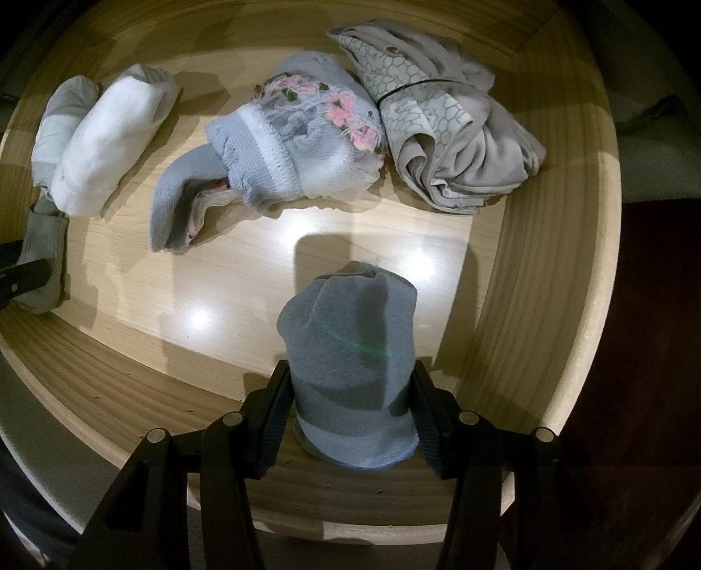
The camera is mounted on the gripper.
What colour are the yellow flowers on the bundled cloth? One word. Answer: Pink
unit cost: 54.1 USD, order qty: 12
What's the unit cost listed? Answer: The unit cost is 54.1 USD.
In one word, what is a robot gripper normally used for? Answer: Grasping
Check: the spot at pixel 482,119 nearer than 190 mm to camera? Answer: Yes.
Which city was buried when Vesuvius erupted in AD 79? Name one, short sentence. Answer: Pompeii was buried by the eruption of Vesuvius in AD 79.
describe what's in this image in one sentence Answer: A black gripper holds a grey rolled-up fabric item over a light wooden tray, with other bundled cloth items lying further back, including a floral one and a beige patterned one.
